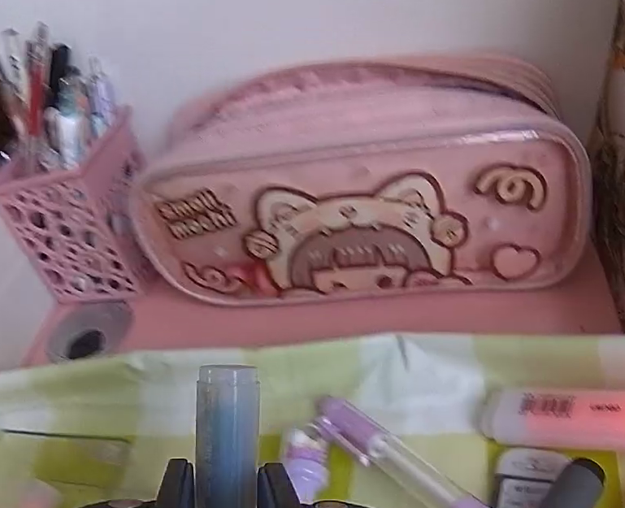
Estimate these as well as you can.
pixel (177, 319) z-depth - 345 mm
camera depth of pixel (10, 344) - 330 mm
depth to pixel (440, 384) - 261 mm
